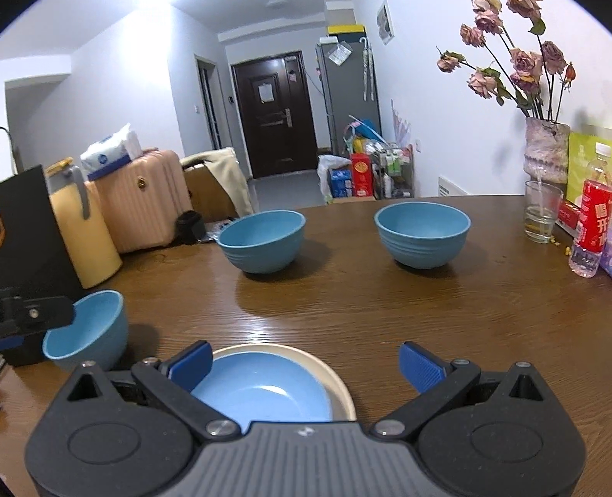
Which sits further from the lens, the spot at (403, 297) or the spot at (385, 391)?
a) the spot at (403, 297)
b) the spot at (385, 391)
-> a) the spot at (403, 297)
Can you measure the spot at (385, 391) to the spot at (403, 297)?
a) 1.4 inches
b) 2.9 inches
c) 6.2 inches
-> c) 6.2 inches
distance from the spot at (324, 71) to the spot at (395, 226)?
a) 116.1 inches
b) 242.6 inches
-> a) 116.1 inches
